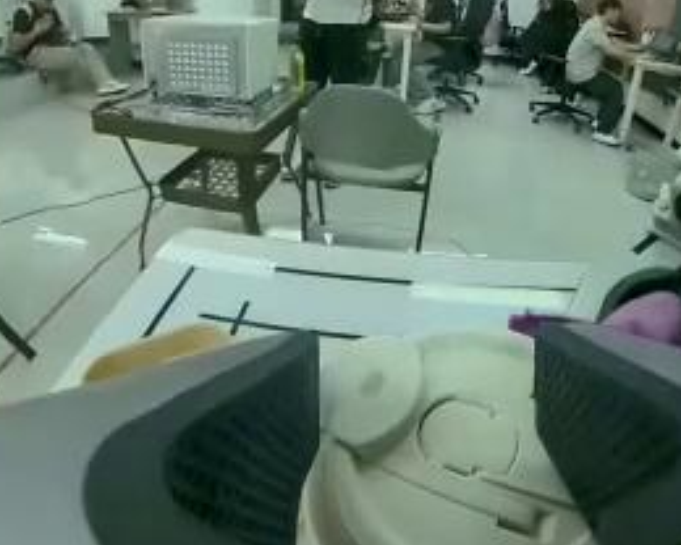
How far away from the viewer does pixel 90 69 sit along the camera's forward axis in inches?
132.81

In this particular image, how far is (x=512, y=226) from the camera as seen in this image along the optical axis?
6.720ft

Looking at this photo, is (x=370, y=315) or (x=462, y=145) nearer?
(x=370, y=315)

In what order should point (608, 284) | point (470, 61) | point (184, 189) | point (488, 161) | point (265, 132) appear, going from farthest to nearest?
point (470, 61) → point (488, 161) → point (184, 189) → point (265, 132) → point (608, 284)

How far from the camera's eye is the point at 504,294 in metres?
0.430

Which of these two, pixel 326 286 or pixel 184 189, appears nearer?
pixel 326 286

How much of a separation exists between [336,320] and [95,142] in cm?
303.7

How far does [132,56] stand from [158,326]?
5050mm

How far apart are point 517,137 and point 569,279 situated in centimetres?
296.3

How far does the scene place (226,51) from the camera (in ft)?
4.037

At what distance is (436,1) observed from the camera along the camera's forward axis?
2902 mm

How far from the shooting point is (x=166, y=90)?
139.4 centimetres

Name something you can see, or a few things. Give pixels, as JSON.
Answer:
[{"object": "drink container", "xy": [443, 486]}]

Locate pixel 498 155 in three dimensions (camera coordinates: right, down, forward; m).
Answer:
(1.163, -0.825, 2.671)

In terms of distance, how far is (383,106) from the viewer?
121.6 centimetres

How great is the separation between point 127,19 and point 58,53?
106.4cm

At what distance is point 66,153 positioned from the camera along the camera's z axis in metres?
2.544

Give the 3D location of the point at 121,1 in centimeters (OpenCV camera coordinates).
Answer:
(-282.0, -298.7, 386.0)
